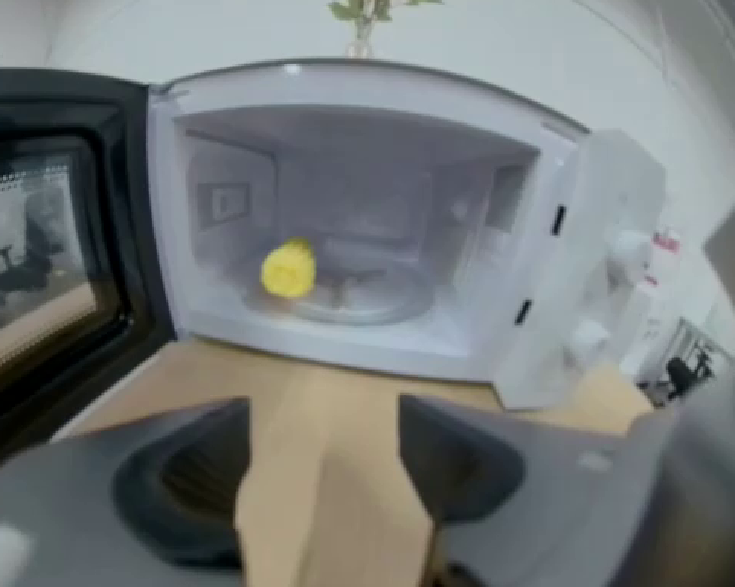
- what is distance between the surface at (x=481, y=330) and the surface at (x=537, y=264)
Tell me briefly.
- Best guess: 72 millimeters.
- what is distance between the surface at (x=293, y=409) and the surface at (x=412, y=218)
Tell me briefly.
- Best guess: 372 millimeters.
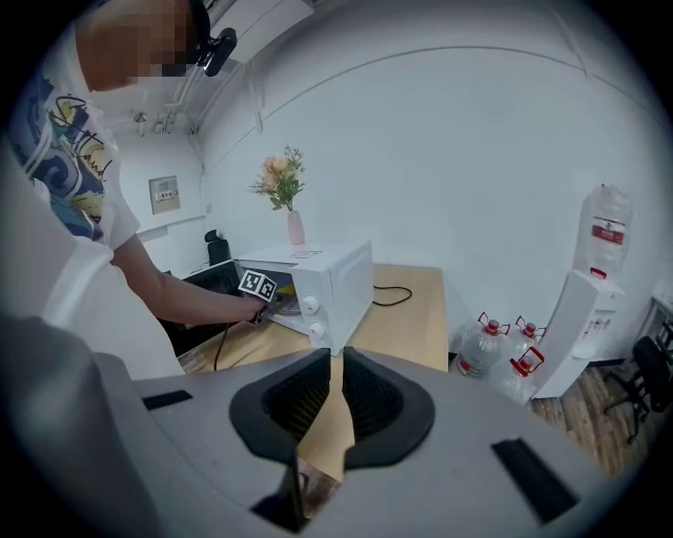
- what is distance between the surface at (x=215, y=206) and the surface at (x=347, y=124)
Tell me briefly.
- Best guess: 2174 millimeters.
- what is distance between the surface at (x=367, y=227) and the surface at (x=217, y=207)
Tell me briefly.
- Best guess: 2223 millimeters.
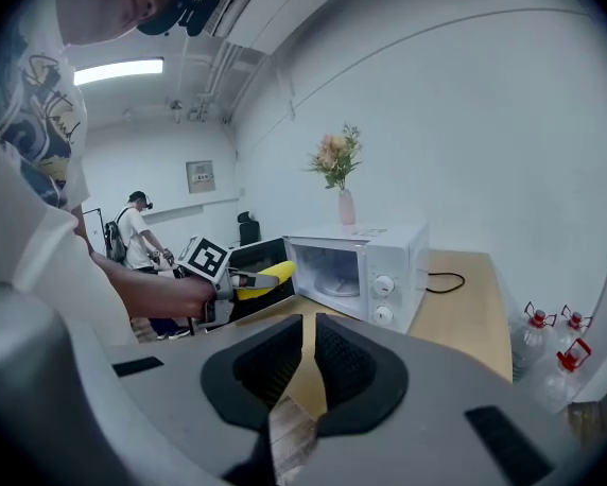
- what is distance between the surface at (x=368, y=107) and the surface at (x=384, y=108)
Tell me briefly.
- Best guess: 120 millimeters.
- what is distance between the surface at (x=198, y=196) and the surface at (x=247, y=284)
Tell me briefly.
- Best guess: 2678 millimeters.
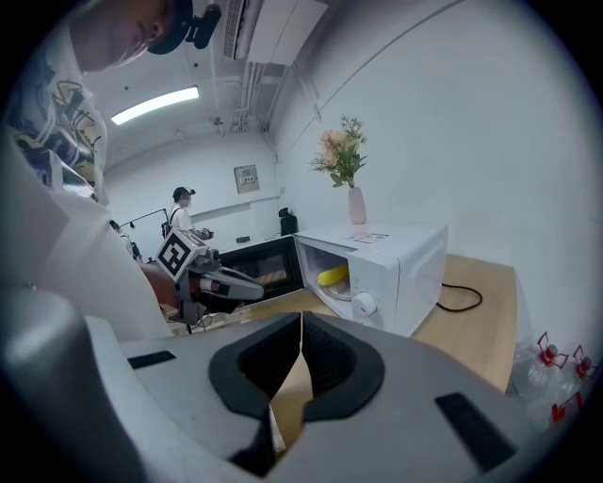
- what is distance between the surface at (x=361, y=267) and the surface at (x=305, y=308)
Tell me briefly.
- Best guess: 338 millimeters.
- what is distance between the surface at (x=217, y=167) and the surface at (x=328, y=187)
Tell me briefly.
- Best guess: 2238 millimeters.
